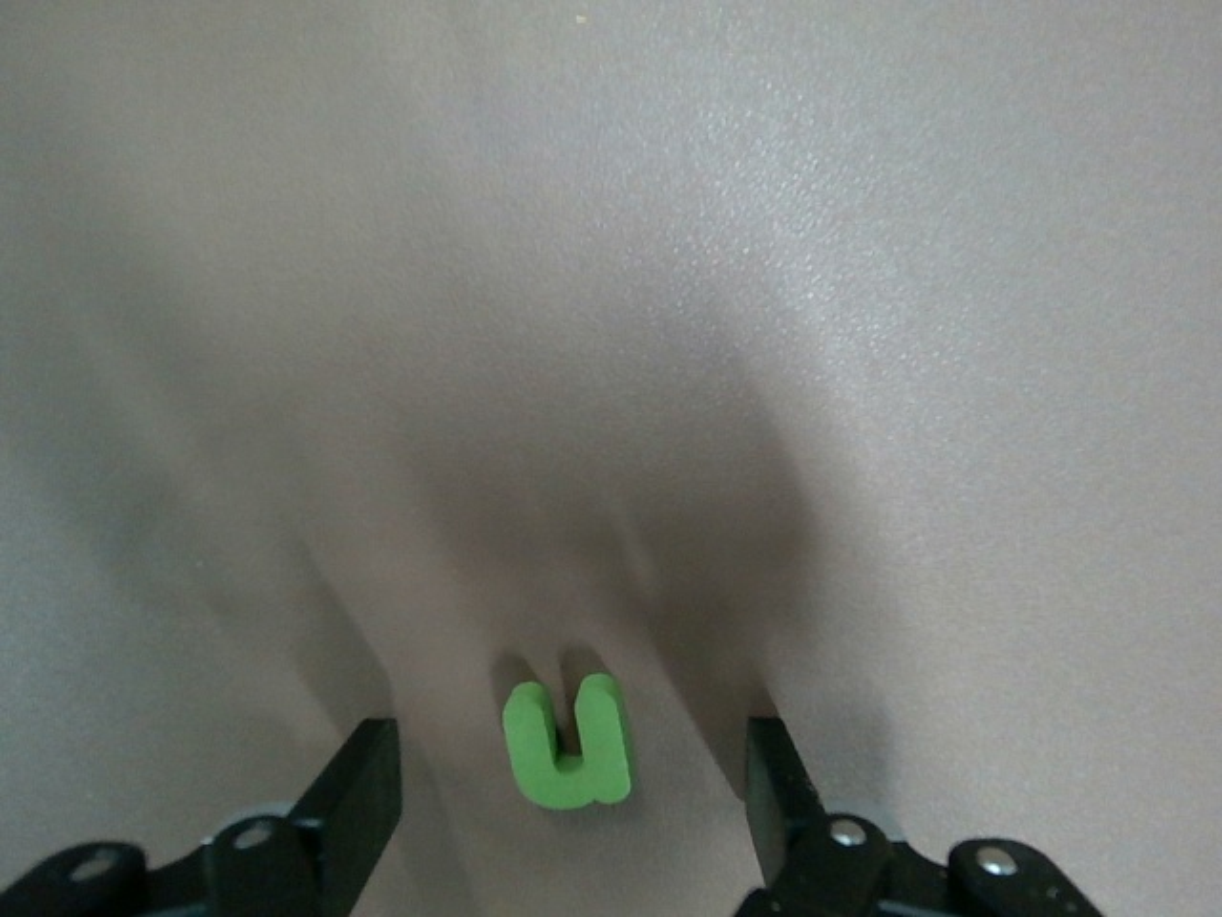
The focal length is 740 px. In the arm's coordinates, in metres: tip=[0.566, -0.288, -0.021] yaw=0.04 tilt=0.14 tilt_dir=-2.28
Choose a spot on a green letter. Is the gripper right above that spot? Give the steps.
Green letter: at (566, 780)
Where the gripper would land: (570, 746)
Error right in the image ≈ 0.001 m
Error up in the image ≈ 0.002 m
Image right, in the arm's axes = (cos(yaw), sin(yaw)) = (cos(0.04), sin(0.04)) = (0.999, 0.040)
Image up, in the arm's axes = (-sin(yaw), cos(yaw)) = (-0.040, 0.999)
Move = error right × image right + error up × image up = 0.001 × (0.999, 0.040) + 0.002 × (-0.040, 0.999) = (0.001, 0.002) m
New position = tip + move = (0.566, -0.288) + (0.001, 0.002) = (0.567, -0.286) m
Distance to move = √(0.001² + 0.002²) = 0.002 m
Lined up (within 0.02 m)? 0.002 < 0.02, so yes
